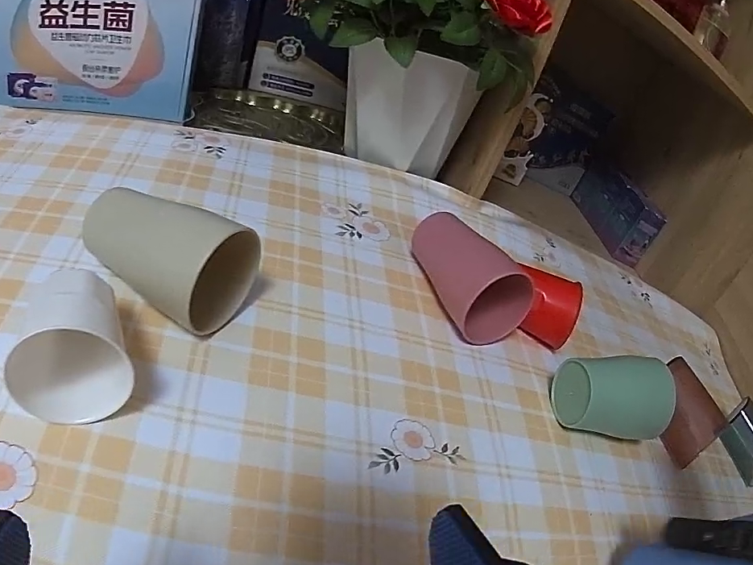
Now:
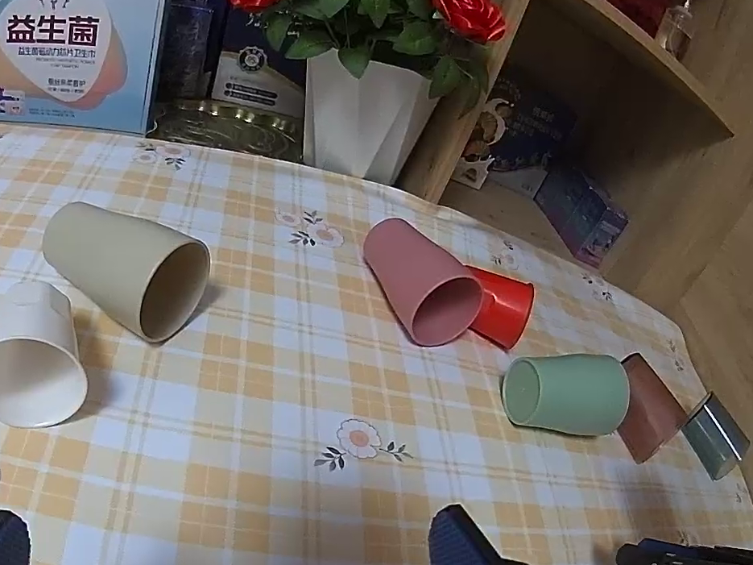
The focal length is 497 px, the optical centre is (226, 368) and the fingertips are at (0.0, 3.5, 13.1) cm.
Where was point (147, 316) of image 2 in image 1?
[197, 307]
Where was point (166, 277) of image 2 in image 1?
[218, 266]
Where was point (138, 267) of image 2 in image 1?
[188, 254]
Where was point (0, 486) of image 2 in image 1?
[37, 487]
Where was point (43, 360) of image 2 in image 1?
[86, 352]
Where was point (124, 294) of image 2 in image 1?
[171, 284]
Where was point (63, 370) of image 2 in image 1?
[107, 363]
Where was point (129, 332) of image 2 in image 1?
[174, 324]
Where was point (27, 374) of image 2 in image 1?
[69, 367]
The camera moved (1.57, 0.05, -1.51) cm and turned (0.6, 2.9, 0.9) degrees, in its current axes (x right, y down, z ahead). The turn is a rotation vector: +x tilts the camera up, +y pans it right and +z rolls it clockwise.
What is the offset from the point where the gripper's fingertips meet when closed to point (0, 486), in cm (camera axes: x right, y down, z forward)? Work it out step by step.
Match in image 1: (37, 487)
Lens distortion: too large to triangulate
Depth by eye ~ 24.1 cm
Right of the camera ~ -12.1 cm
Down from the camera ~ 6.3 cm
Offset = (right, down, depth) - fingertips = (-12.1, 6.3, 24.1) - (0.0, 3.5, 13.1) = (-12.1, 2.8, 11.0) cm
Between the fingers? no
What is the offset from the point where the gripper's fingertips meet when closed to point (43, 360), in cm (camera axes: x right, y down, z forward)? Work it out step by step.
Match in image 1: (86, 352)
Lens distortion: too large to triangulate
Depth by eye ~ 26.3 cm
Right of the camera ~ -10.2 cm
Down from the camera ~ -0.4 cm
Offset = (right, down, depth) - fingertips = (-10.2, -0.4, 26.3) - (0.0, 3.5, 13.1) = (-10.2, -3.9, 13.2) cm
Between the fingers? no
